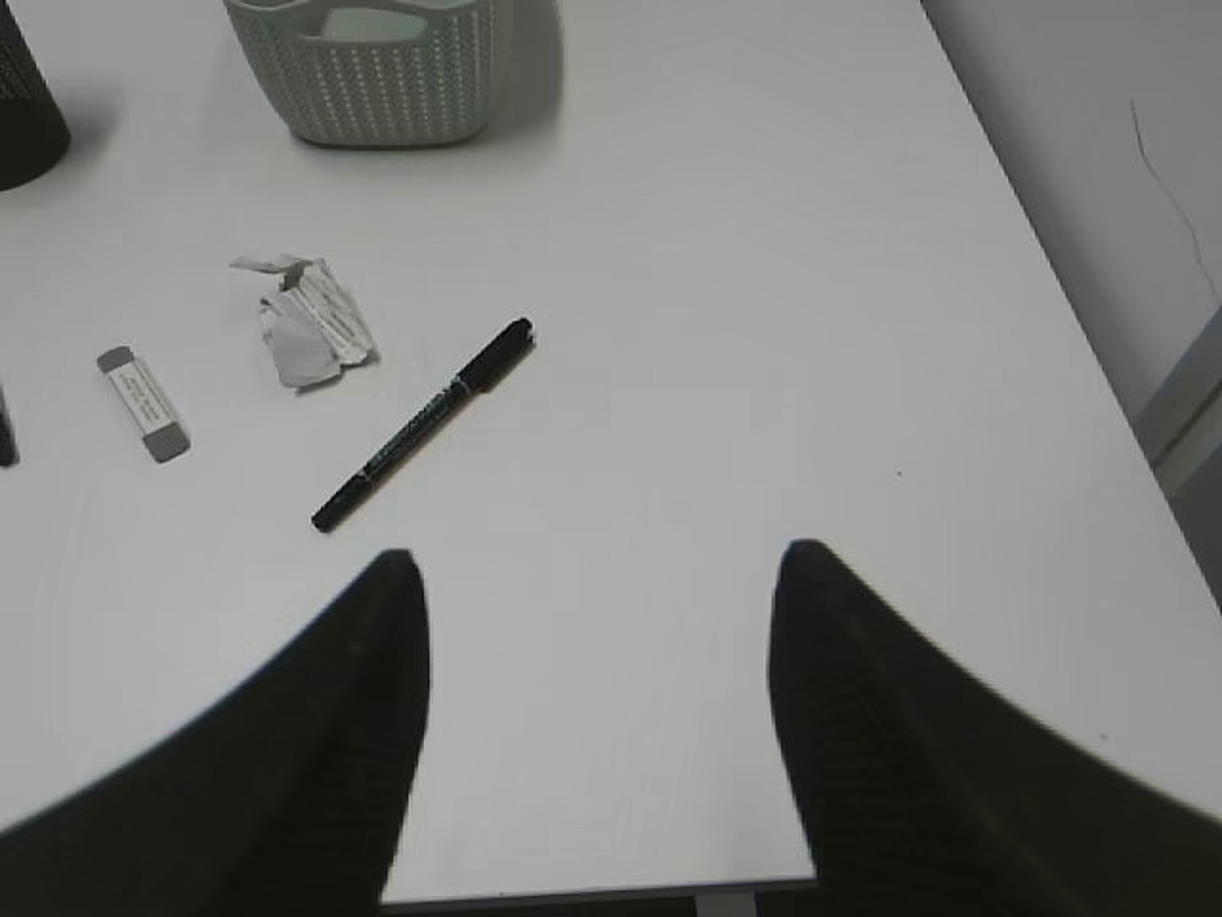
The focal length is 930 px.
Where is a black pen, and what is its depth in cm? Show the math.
Pixel: (493, 362)
Edges: (316, 527), (532, 327)
Size in pixels = sqrt((532 - 316)^2 + (527 - 327)^2) = 294 px
Actual size: about 13.5 cm
Distance from the camera = focal length * actual size / size in pixels = 930 * 13.5 / 294 = 42.7 cm
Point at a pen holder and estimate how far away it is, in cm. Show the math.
Pixel: (354, 71)
Edges: (254, 73), (505, 73)
Size in pixels = 505 - 254 = 251 px
Actual size: about 13.1 cm
Distance from the camera = focal length * actual size / size in pixels = 930 * 13.1 / 251 = 48.5 cm
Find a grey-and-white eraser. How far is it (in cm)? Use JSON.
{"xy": [146, 402], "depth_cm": 41.0}
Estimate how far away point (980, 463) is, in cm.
41.1
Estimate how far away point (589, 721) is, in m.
0.34
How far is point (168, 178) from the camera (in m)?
0.52
